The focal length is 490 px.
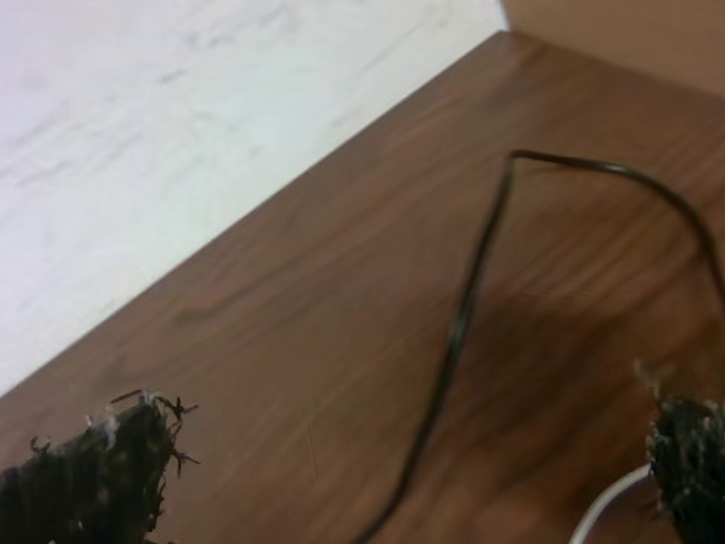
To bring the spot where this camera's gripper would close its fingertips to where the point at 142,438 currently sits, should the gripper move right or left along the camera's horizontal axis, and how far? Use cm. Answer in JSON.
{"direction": "left", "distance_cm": 4.6}

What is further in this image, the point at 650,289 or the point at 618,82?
the point at 618,82

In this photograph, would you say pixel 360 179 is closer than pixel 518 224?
No

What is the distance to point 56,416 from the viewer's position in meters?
0.410

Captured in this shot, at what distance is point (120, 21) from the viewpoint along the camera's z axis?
1.152 ft

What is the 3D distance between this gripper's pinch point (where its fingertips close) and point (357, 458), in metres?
0.176

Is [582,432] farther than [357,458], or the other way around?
[357,458]

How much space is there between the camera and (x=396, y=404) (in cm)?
26.7

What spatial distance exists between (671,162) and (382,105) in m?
0.260

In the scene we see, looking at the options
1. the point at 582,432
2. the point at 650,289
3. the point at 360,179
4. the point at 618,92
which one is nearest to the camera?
the point at 582,432

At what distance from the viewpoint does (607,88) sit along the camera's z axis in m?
0.339

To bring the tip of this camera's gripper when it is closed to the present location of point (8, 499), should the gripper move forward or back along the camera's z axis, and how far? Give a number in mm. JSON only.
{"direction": "back", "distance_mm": 26}

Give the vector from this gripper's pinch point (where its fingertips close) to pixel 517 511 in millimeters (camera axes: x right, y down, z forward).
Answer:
(60, 69, 111)

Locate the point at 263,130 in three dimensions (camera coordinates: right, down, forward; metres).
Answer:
(-0.084, -0.122, 0.428)

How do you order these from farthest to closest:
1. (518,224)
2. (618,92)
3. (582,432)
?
(618,92) > (518,224) > (582,432)

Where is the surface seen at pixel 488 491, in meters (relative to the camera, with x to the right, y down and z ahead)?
(0.057, 0.099, 0.217)

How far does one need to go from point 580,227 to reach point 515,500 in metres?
0.156

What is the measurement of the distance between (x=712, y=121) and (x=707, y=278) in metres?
0.117

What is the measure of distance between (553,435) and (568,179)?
167 mm

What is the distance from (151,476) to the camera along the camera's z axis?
9.4 centimetres

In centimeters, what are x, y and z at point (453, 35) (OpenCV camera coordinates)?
(8.5, -21.9, 44.5)

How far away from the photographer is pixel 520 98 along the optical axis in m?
0.379

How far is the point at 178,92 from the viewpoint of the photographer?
388mm

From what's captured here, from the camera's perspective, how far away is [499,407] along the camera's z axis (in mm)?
238

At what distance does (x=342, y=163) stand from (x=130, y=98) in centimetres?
17.1

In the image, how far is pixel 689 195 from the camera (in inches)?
10.10

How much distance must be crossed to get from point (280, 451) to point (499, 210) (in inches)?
7.89
